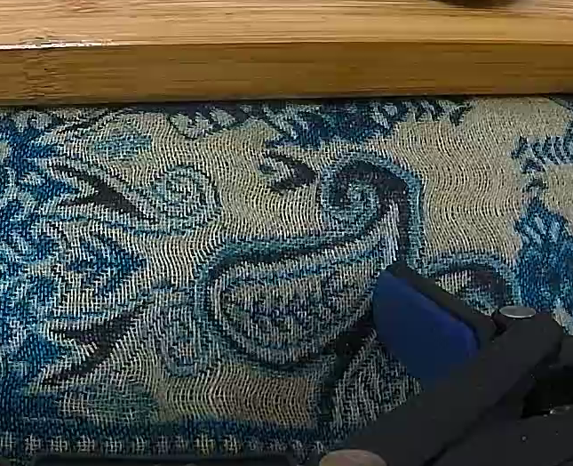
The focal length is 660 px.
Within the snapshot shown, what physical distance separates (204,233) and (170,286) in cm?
1.6

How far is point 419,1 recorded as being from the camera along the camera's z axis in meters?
0.207

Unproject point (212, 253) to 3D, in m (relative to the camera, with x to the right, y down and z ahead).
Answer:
(-0.018, 0.005, 0.159)

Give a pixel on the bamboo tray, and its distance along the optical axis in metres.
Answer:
(255,69), 0.169 metres

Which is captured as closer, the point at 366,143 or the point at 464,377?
the point at 464,377

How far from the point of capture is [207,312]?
0.152 m

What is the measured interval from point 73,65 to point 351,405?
107mm

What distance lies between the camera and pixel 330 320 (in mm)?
159

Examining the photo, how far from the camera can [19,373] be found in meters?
0.138

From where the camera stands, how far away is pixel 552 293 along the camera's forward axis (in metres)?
0.172

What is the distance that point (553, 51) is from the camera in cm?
18.2

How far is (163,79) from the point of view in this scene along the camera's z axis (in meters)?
0.167

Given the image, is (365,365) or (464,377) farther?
(365,365)

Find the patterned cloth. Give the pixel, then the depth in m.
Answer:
[131,194], 0.163 m

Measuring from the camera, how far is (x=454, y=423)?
7.5 cm

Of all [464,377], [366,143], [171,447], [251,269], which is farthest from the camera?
[366,143]

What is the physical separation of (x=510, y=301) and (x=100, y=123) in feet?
0.394

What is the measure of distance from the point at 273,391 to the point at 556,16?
165mm

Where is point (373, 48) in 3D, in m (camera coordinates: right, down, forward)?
(0.024, -0.047, 0.169)
